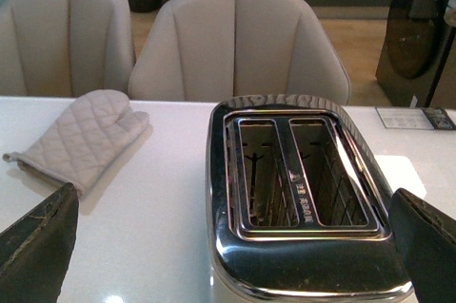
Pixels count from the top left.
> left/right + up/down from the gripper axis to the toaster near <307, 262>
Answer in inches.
2.5 to the right / 5.7 down
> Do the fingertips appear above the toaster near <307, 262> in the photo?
yes
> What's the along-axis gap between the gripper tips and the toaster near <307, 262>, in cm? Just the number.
9.5
